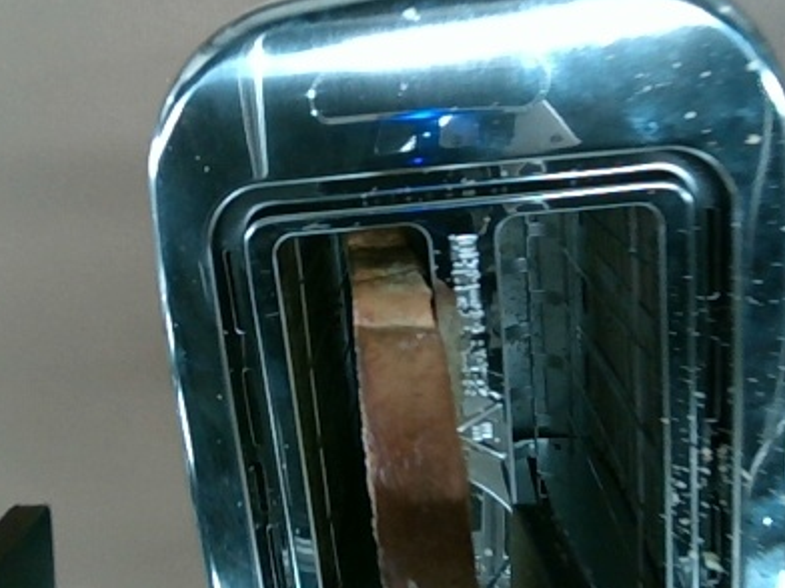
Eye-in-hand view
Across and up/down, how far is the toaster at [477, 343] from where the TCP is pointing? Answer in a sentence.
Lining up the fingers on the toaster at [477, 343] means moving them 44 mm right and 34 mm up.

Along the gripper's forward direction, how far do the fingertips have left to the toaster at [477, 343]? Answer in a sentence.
Ignoring sideways offset, the toaster at [477, 343] is ahead of the fingertips along the approach axis by 21 mm.

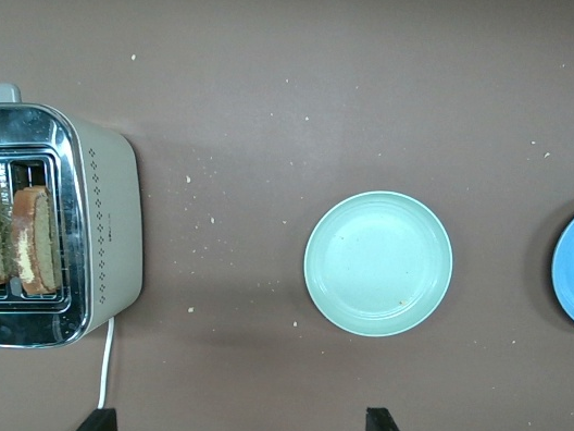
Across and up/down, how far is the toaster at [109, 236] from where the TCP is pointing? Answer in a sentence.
Lining up the fingers on the toaster at [109, 236] means moving them 171 mm left and 58 mm up.

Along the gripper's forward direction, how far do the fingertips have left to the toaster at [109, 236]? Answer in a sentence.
Ignoring sideways offset, the toaster at [109, 236] is ahead of the fingertips along the approach axis by 314 mm.

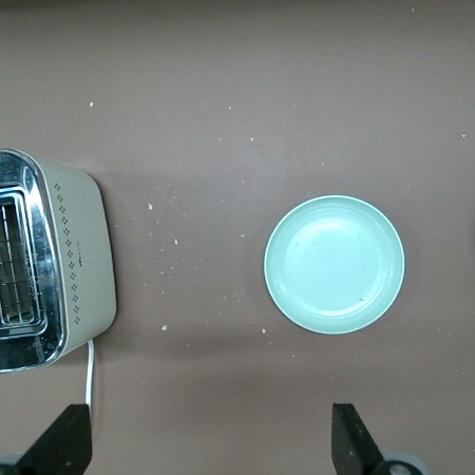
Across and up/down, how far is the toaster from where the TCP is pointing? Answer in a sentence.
Lining up the fingers on the toaster means moving them 186 mm left and 38 mm up.

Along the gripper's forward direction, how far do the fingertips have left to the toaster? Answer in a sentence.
Ignoring sideways offset, the toaster is ahead of the fingertips along the approach axis by 340 mm.

